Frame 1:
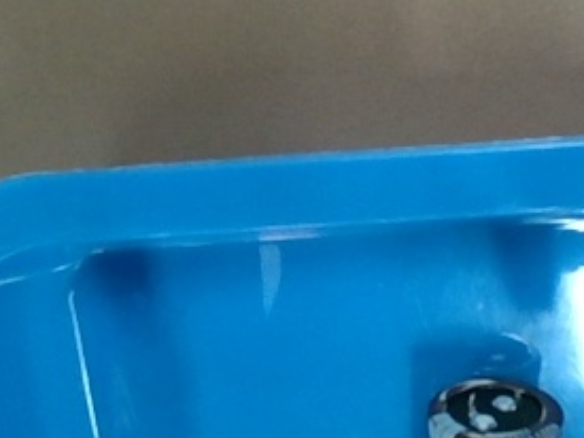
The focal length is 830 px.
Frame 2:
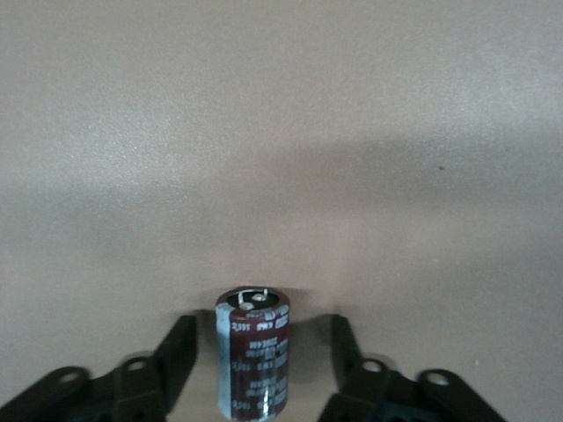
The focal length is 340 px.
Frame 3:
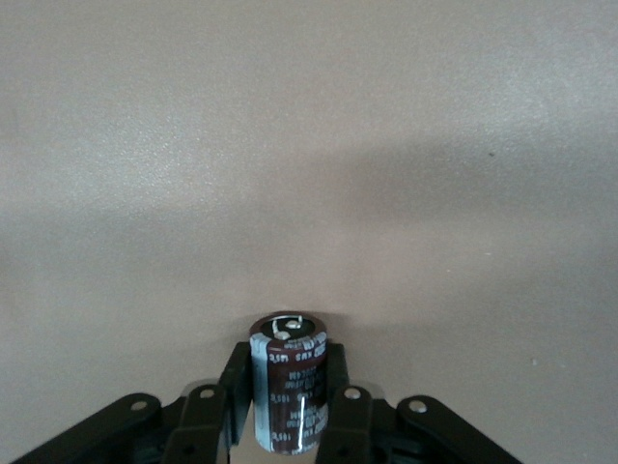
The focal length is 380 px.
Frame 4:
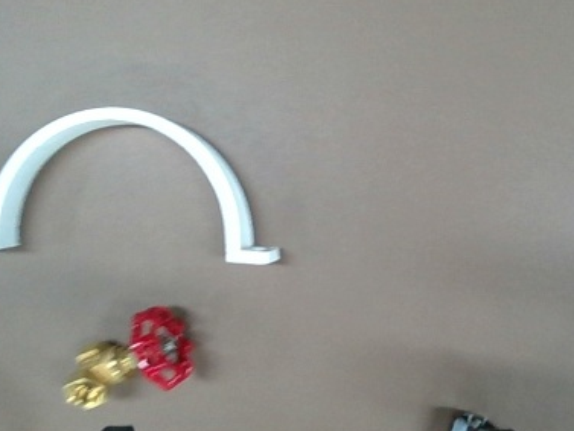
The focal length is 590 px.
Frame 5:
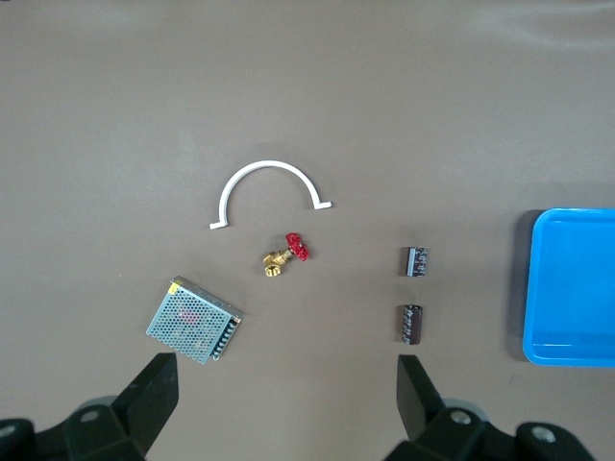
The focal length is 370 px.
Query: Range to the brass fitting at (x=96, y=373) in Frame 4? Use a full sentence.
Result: Seen from the camera, the brass fitting at (x=96, y=373) in Frame 4 lies at a depth of 373 mm.
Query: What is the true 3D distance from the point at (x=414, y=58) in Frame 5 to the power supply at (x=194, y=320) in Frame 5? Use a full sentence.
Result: The power supply at (x=194, y=320) in Frame 5 lies at a distance from the point at (x=414, y=58) in Frame 5 of about 563 mm.
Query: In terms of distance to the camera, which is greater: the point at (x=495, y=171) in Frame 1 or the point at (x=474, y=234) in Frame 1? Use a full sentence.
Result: As for the point at (x=495, y=171) in Frame 1 and the point at (x=474, y=234) in Frame 1, the farther away is the point at (x=474, y=234) in Frame 1.
